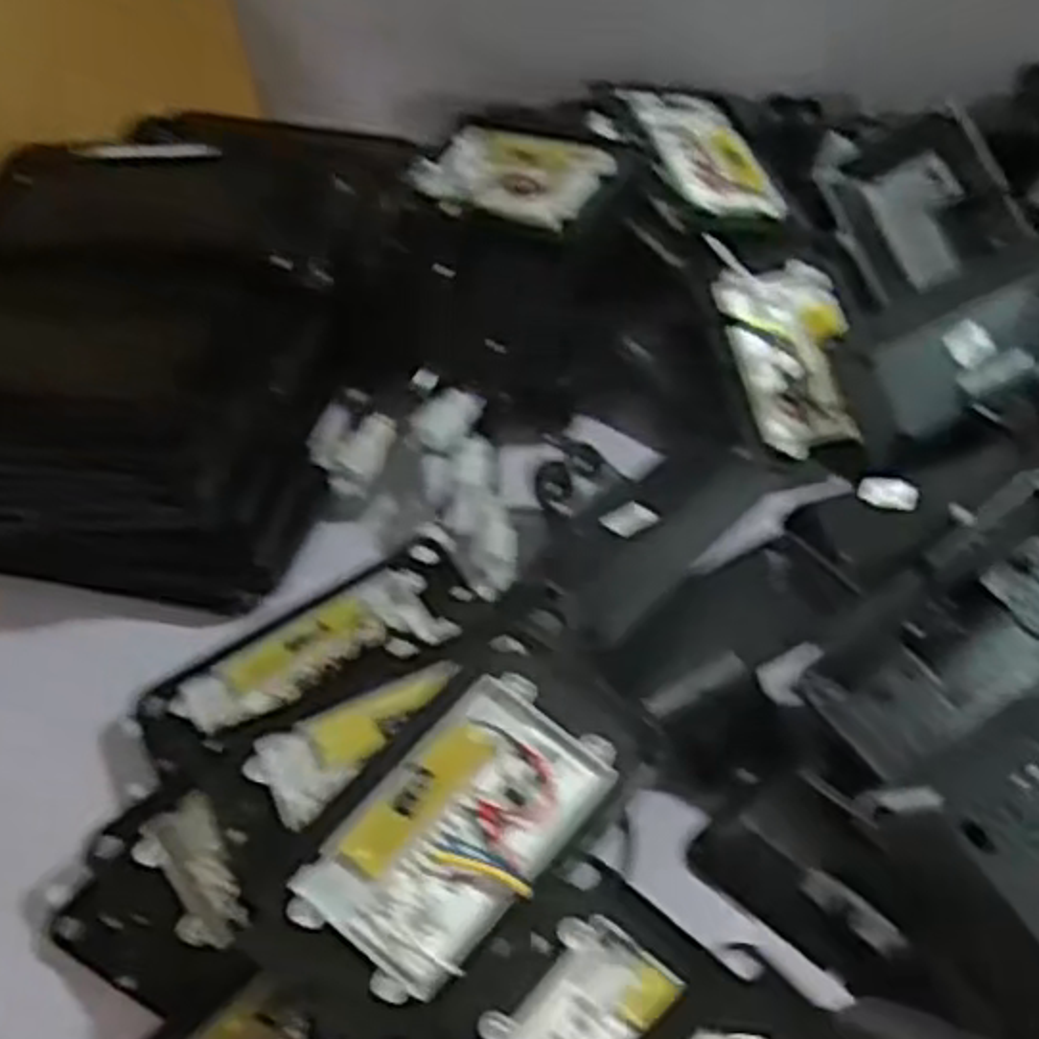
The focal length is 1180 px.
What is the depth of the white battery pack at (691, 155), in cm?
73.9
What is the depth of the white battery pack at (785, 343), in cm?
65.5
